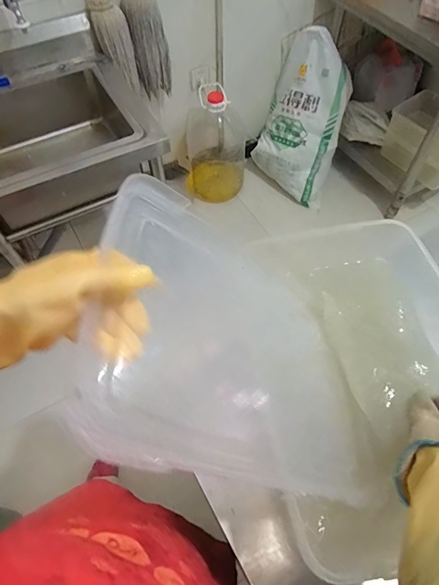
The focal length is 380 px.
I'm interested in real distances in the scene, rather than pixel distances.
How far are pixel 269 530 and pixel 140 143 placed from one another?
0.954 meters

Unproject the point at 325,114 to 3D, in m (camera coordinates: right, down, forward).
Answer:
(0.452, -0.758, 1.630)

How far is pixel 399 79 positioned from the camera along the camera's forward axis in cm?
175.8

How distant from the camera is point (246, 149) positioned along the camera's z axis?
6.041ft

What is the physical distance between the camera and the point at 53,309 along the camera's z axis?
292 mm

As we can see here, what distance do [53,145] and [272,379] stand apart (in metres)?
1.256

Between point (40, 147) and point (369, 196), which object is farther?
point (369, 196)

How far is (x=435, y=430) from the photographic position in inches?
16.25

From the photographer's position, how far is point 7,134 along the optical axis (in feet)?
4.180

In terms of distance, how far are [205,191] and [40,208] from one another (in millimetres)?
900

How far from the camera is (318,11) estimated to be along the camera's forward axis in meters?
1.559

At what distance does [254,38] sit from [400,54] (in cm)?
71.5

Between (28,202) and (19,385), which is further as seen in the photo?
(19,385)

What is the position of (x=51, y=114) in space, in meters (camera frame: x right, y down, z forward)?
(-0.568, -0.602, 1.293)

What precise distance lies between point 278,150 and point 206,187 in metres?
0.367

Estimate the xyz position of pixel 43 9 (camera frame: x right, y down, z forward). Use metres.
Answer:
(-0.527, -0.845, 1.146)

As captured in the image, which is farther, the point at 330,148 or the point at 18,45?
the point at 330,148

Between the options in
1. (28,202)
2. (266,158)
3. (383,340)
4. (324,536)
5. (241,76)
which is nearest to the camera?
(324,536)

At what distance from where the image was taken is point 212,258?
493 mm

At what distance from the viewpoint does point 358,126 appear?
169.8cm

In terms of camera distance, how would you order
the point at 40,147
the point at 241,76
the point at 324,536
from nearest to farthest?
the point at 324,536 → the point at 40,147 → the point at 241,76

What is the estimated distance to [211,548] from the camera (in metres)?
0.719

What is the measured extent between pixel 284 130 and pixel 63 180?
3.468 feet
